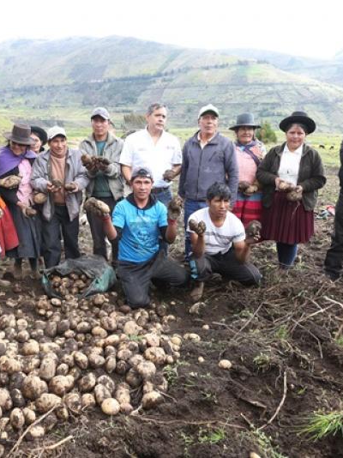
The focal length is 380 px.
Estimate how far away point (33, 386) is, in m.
2.635
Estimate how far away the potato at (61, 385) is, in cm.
269.9
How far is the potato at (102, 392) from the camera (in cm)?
267.3
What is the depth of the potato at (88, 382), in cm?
275.8
